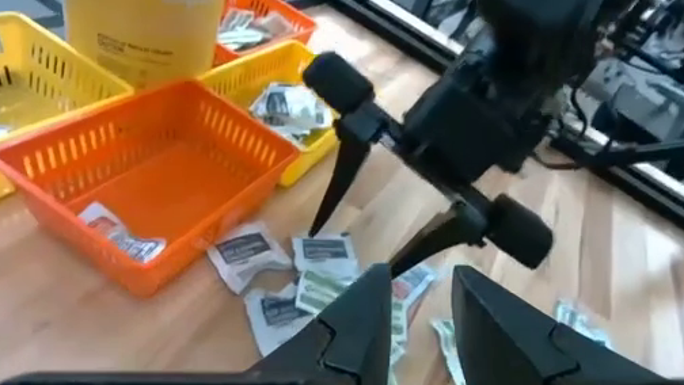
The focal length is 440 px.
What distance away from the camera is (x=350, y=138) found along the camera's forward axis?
0.902ft

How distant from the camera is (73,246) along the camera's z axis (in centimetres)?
27.6

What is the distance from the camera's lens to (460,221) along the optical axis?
267mm

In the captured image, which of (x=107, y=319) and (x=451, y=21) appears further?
(x=451, y=21)

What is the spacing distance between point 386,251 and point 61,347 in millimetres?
234

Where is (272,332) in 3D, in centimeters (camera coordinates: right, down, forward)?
(-4.5, 9.2, 29.0)

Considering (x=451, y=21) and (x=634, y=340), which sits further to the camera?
(x=451, y=21)

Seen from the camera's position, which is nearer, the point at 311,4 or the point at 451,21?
the point at 311,4

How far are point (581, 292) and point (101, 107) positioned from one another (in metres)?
0.45

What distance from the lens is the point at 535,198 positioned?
1.759 ft

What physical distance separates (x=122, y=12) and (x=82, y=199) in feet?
0.42

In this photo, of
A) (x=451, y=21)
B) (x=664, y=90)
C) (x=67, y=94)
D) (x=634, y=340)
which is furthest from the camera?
(x=451, y=21)

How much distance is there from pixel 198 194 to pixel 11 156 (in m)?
0.12

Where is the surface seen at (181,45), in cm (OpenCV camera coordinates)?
(-11.7, -10.8, 34.0)

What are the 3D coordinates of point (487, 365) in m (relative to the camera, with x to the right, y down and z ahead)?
(0.026, 0.031, 0.076)

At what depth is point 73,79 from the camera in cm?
34.7

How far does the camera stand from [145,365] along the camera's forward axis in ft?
0.83

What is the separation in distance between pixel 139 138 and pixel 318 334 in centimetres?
31.5

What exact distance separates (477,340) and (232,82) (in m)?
0.37

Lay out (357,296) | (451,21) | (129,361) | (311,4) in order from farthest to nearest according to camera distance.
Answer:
(451,21) > (311,4) > (129,361) > (357,296)

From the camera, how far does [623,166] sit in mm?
657

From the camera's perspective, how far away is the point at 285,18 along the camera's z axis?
0.53m

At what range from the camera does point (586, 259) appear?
1.567 feet
